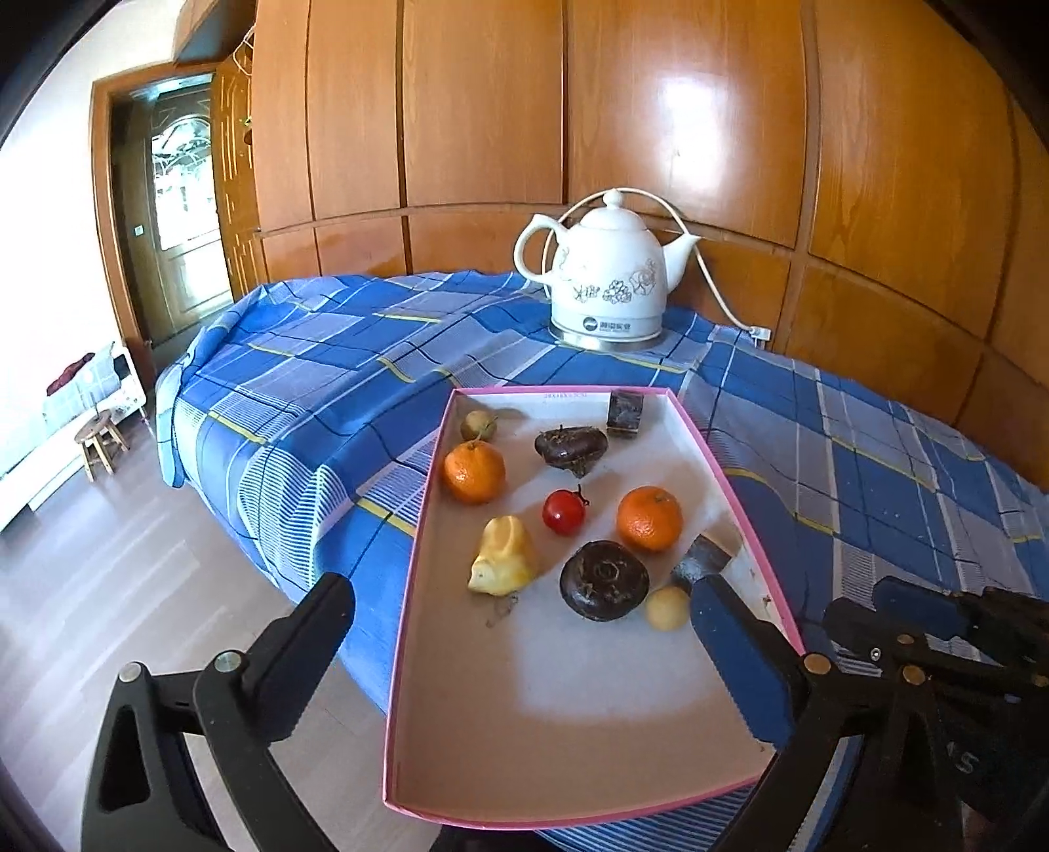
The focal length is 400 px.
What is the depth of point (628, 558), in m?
0.197
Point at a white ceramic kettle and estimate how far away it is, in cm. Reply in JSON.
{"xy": [606, 282], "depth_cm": 41.9}
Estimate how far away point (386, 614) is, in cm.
21.0
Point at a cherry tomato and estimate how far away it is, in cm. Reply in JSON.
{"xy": [564, 514], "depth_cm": 23.2}
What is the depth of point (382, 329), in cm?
54.4
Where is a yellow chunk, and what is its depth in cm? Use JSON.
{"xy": [503, 556], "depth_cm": 19.4}
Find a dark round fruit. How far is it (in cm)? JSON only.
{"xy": [603, 579], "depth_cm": 18.9}
